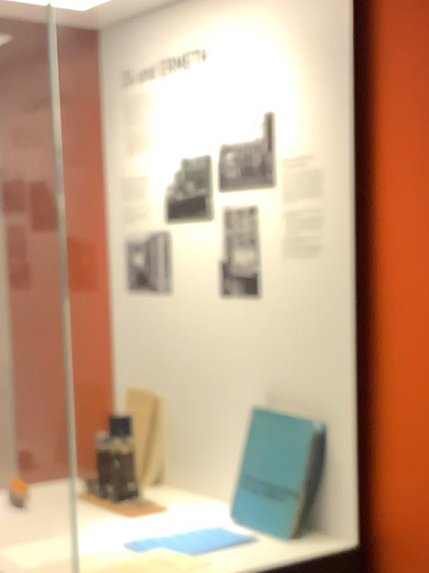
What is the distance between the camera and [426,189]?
1.73 metres

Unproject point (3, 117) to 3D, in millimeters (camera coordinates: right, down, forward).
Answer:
(-611, -487, 3112)

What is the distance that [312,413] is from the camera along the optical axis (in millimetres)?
1959

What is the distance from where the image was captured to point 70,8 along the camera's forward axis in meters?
2.40

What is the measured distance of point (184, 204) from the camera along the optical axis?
235cm

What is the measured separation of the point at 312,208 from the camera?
194 cm

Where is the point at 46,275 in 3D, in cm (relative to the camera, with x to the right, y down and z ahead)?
(-48, -3, 302)

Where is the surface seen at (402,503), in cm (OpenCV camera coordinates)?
(34, 39, 179)

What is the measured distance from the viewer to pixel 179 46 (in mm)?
2318

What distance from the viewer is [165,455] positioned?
8.02ft

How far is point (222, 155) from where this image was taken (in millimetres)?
2199

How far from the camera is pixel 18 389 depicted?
10.5 feet

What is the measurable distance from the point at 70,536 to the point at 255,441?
1.32 feet
